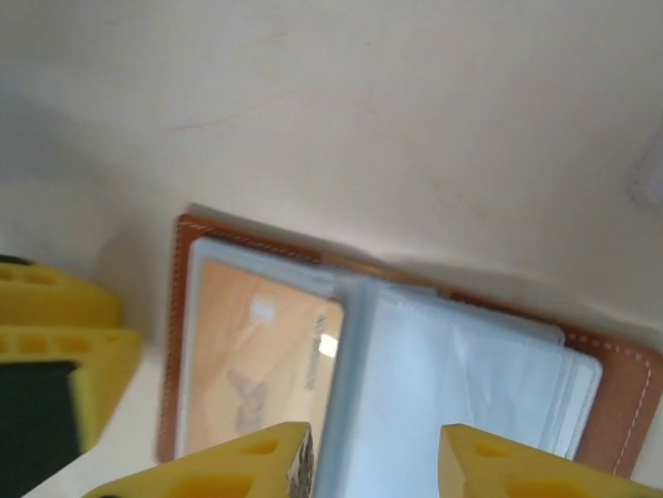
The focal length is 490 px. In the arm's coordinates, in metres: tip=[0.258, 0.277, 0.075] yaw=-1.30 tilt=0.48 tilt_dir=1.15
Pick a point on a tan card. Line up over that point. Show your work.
Tan card: pixel (253, 359)
Spot straight below the gripper: (441, 361)
Offset right in the picture ≈ -0.067 m
Offset up in the picture ≈ -0.009 m
Picture right, in the arm's axes = (cos(yaw), sin(yaw)) = (cos(-1.30), sin(-1.30)) = (0.267, -0.964)
Picture up, in the arm's axes = (-sin(yaw), cos(yaw)) = (0.964, 0.267)
Move = offset right · picture right + offset up · picture up = -0.067 · (0.267, -0.964) + (-0.009) · (0.964, 0.267) = (-0.027, 0.062) m
Goal = tip + move = (0.258, 0.277) + (-0.027, 0.062) = (0.231, 0.339) m
Length of the move = √((-0.027)² + 0.062²) = 0.068 m
Lined up before moving (within 0.02 m)? 0.068 ≥ 0.02, so no
